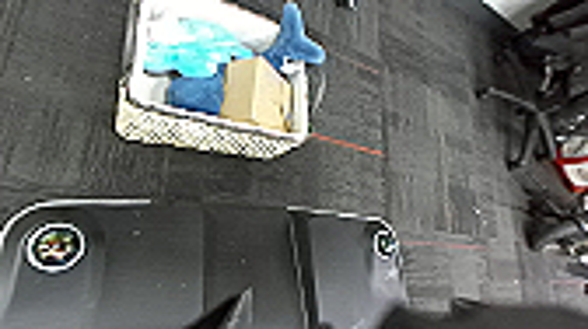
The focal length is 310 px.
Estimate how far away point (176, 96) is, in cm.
64.4
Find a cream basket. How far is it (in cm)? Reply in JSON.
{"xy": [204, 134], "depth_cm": 66.1}
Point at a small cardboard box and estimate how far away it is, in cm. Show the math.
Pixel: (257, 92)
Edge pixels: (254, 125), (261, 58)
Span in pixels = √((261 − 254)² + (125 − 58)²) = 67 px
Actual span ≈ 13.8 cm
Depth = focal length × actual span ÷ span in pixels = 310 × 13.8 ÷ 67 = 63.9 cm
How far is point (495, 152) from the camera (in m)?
1.578
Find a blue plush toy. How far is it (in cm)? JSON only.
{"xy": [292, 40], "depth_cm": 72.8}
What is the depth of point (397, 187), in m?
1.125
